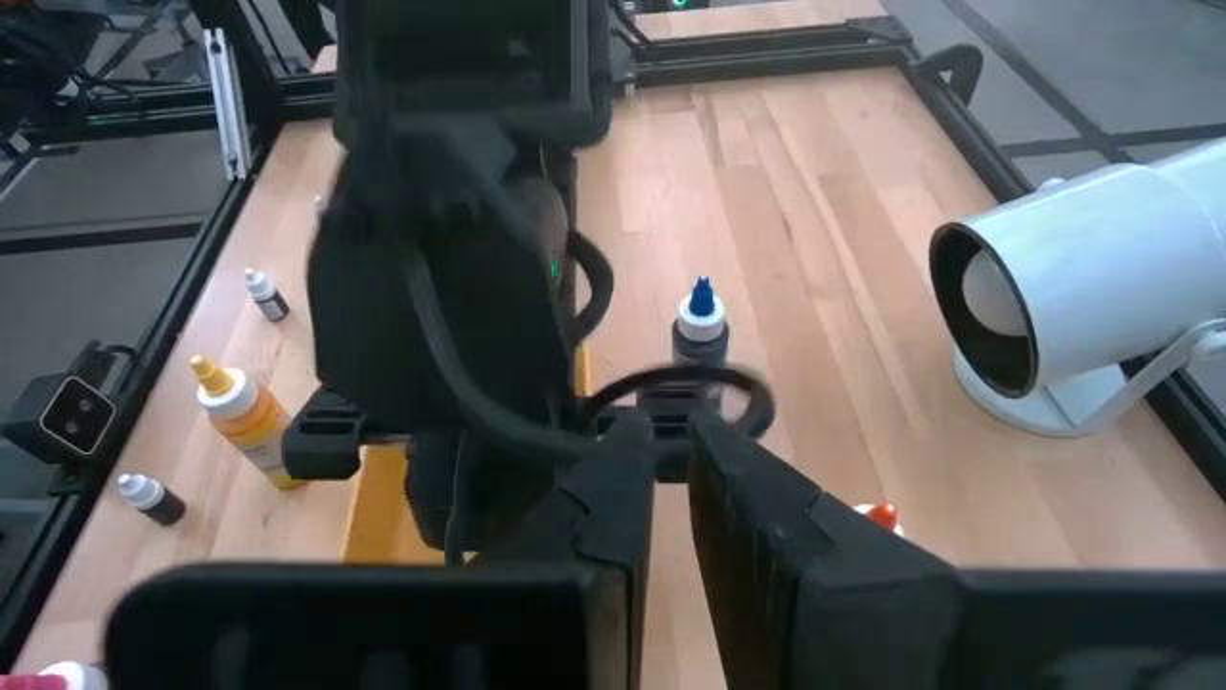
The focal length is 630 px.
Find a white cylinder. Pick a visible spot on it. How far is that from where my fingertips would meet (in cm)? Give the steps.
Where the fingertips would meet: at (671, 449), depth ≈ 10.9 cm
White cylinder: at (1104, 248), depth ≈ 30.8 cm
Ahead = object depth - fingertip depth = 30.8 - 10.9 = 19.9 cm
Right of the fingertips ≈ 23.6 cm
Down from the fingertips ≈ -6.6 cm
Distance = √(ahead² + right² + down²) = √(19.9² + 23.6² + (-6.6)²) = 31.6 cm
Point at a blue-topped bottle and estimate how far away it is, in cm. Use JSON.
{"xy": [700, 326], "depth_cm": 36.3}
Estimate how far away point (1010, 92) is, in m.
2.264
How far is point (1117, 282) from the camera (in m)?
0.306
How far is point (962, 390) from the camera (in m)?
0.431
